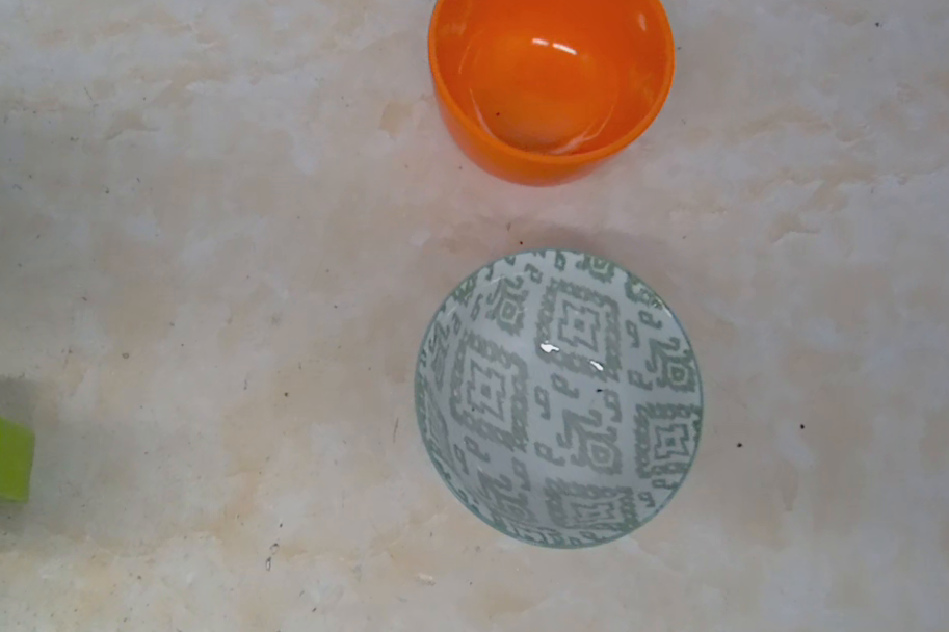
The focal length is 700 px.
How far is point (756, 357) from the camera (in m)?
0.338
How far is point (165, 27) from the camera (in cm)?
36.9
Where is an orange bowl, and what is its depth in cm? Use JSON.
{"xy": [552, 38], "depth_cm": 34.2}
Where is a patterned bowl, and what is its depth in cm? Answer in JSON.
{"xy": [559, 376], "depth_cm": 31.7}
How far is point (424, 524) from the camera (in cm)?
32.0
